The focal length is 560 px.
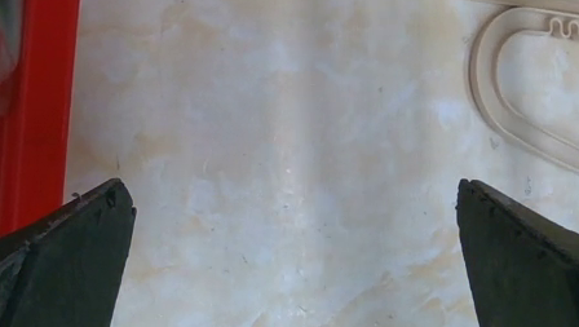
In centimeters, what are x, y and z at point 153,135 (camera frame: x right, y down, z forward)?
(-6.1, -1.3, 24.8)

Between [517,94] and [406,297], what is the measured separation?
0.446 ft

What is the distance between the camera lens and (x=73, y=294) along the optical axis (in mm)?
112

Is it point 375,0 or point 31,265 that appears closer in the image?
point 31,265

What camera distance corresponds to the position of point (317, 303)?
0.940ft

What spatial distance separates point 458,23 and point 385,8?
48 millimetres

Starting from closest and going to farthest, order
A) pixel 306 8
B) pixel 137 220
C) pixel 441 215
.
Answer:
pixel 137 220, pixel 306 8, pixel 441 215

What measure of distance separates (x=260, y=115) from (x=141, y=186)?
6.4 centimetres

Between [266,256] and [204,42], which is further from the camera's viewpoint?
[266,256]

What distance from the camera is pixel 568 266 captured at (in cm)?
9.0

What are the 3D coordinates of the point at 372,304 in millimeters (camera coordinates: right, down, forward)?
(44, 74, 300)

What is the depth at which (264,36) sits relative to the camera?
0.26 metres

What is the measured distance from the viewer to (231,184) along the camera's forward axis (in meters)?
0.26

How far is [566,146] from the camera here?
0.35 meters

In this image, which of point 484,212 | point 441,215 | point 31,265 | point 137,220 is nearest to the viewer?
point 31,265

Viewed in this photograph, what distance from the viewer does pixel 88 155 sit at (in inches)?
9.37

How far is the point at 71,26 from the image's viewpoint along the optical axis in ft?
0.53

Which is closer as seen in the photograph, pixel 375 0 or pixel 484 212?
pixel 484 212

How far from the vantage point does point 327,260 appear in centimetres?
28.7

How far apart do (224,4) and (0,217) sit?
13.1 centimetres

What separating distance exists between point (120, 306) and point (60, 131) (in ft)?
0.37

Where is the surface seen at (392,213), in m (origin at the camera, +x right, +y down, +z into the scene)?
(0.055, 0.026, 0.300)
